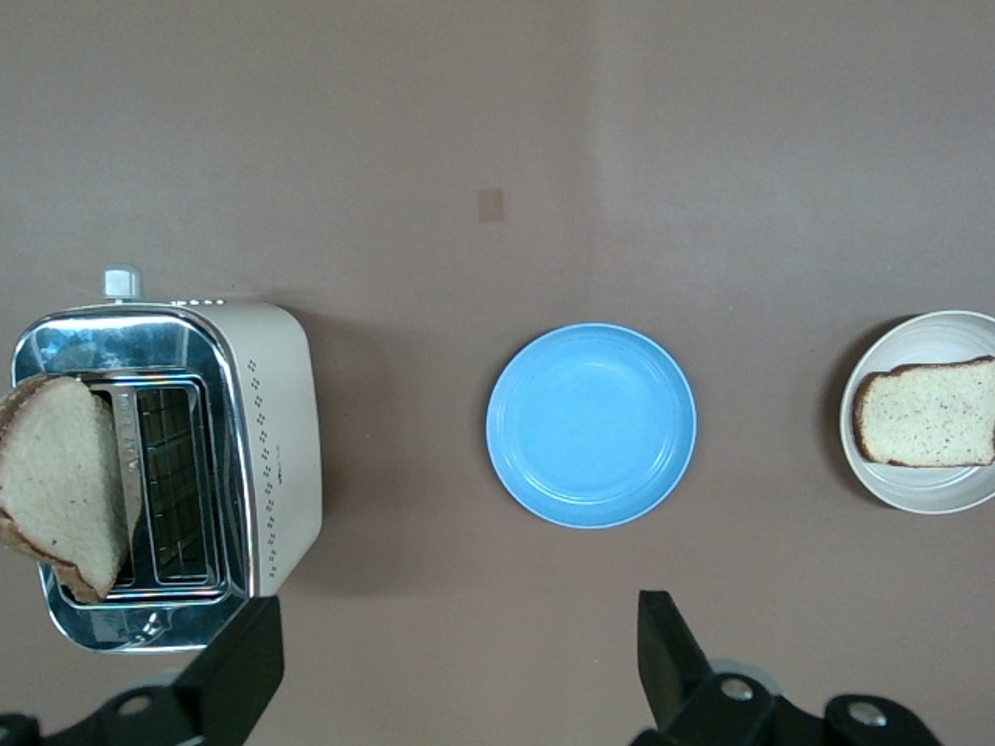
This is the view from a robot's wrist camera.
With pixel x growing to the right, is the gripper's x-coordinate larger or smaller than the toaster's in the camera image? -> Larger
If you counted objects on each side of the photo's vertical midline, which side's count, left or right, would leave out the toaster? -> Right
